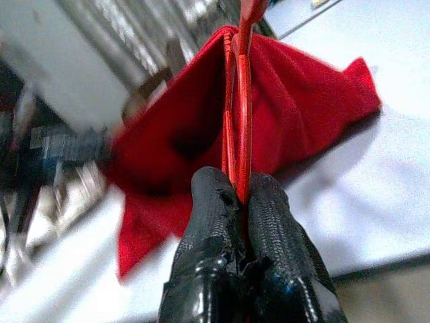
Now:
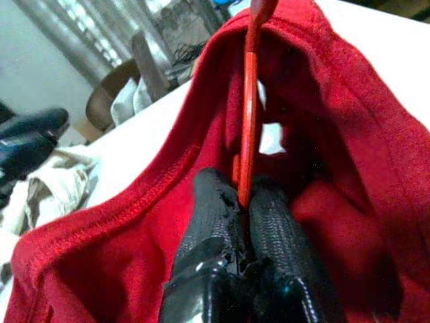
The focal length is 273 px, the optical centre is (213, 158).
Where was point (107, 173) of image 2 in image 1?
hidden
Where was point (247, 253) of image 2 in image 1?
on the gripper
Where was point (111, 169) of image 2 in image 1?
hidden
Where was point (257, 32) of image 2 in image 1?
on the gripper
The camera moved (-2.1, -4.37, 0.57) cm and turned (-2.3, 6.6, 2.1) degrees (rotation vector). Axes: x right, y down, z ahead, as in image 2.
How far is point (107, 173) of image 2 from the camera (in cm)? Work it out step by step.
Match in image 1: hidden, so can't triangulate
Depth ≈ 65.8 cm
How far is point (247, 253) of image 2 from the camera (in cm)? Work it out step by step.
Match in image 1: it moves with the camera, so can't triangulate
Depth ≈ 6.3 cm
